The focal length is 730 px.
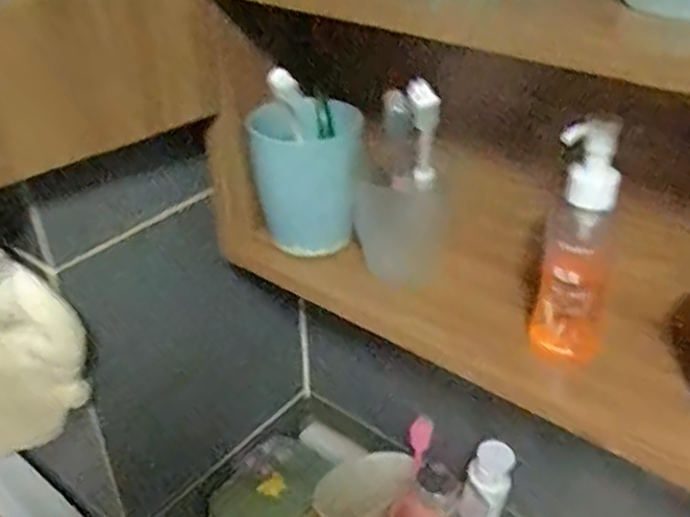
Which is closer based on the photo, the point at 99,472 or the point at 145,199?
the point at 145,199

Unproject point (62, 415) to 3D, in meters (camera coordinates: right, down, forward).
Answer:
(-0.216, 0.120, 0.553)

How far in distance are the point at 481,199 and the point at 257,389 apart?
34.7 cm

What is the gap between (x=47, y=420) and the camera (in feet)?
1.82

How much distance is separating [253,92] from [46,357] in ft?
0.78

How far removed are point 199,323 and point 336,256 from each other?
18.0 cm

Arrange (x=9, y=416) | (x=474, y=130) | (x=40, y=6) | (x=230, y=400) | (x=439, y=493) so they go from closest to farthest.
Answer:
1. (x=40, y=6)
2. (x=474, y=130)
3. (x=9, y=416)
4. (x=439, y=493)
5. (x=230, y=400)

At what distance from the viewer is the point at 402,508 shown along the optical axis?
65.2 centimetres

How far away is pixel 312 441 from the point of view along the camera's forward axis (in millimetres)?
834

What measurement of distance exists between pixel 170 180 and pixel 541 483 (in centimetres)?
42.3

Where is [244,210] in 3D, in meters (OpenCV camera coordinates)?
(-0.079, -0.038, 0.572)

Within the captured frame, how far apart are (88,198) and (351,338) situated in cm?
40.1

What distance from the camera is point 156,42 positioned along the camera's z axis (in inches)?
18.02

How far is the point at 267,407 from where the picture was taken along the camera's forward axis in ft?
2.55

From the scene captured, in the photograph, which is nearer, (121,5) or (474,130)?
(121,5)

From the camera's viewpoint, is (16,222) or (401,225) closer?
(16,222)

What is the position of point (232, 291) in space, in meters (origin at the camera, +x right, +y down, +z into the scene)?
(-0.106, 0.031, 0.687)

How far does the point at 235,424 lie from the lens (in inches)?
29.30

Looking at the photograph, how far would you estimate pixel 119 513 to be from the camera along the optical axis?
63.4 cm

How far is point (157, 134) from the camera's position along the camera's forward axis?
49.3cm

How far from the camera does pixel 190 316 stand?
2.163 ft

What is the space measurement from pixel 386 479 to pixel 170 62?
1.468ft

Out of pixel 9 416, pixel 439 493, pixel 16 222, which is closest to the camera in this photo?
pixel 16 222
